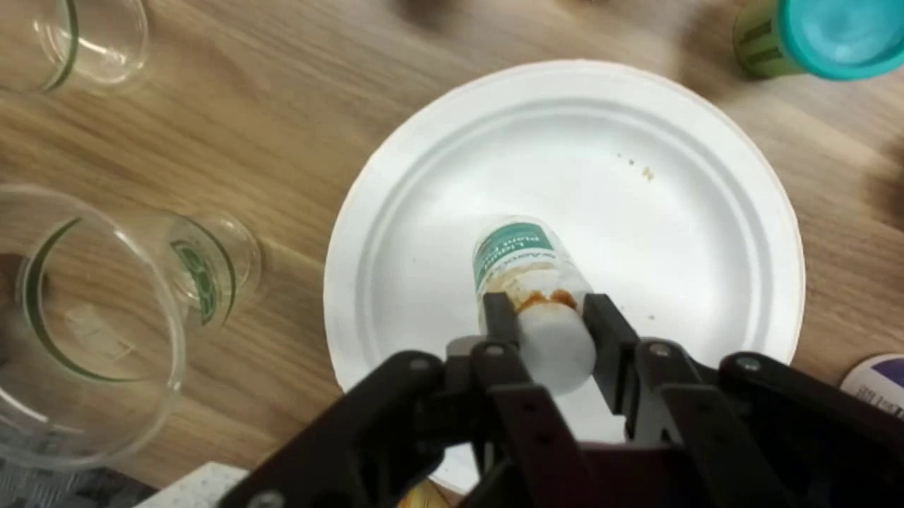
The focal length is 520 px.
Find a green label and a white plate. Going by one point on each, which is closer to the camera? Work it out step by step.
Green label: at (195, 265), depth: about 19.4 cm
White plate: at (575, 143), depth: about 24.0 cm
Comparison: 19.4 < 24.0
Closer to the camera: green label
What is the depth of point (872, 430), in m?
0.097
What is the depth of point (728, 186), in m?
0.223
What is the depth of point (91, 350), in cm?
21.5
